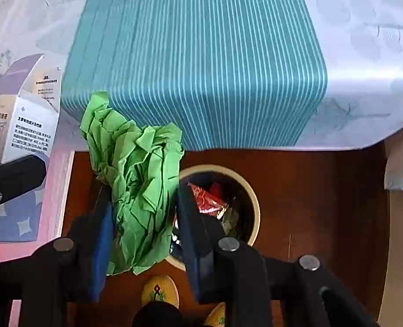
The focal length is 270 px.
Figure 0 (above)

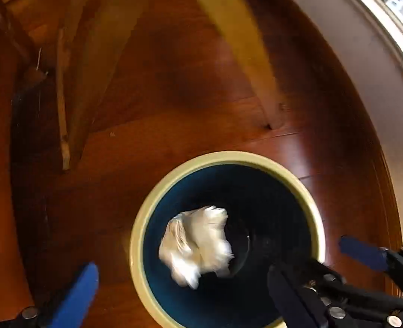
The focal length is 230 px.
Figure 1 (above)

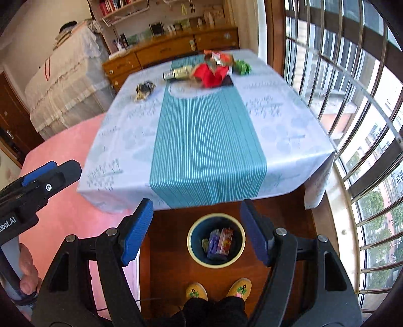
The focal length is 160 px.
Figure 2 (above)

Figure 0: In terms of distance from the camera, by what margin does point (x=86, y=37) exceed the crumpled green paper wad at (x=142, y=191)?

4.7 inches

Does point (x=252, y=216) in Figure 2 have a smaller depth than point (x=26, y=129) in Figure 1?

yes

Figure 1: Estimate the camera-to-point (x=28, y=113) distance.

21.0 inches

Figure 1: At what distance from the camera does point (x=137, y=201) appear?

19.9 inches

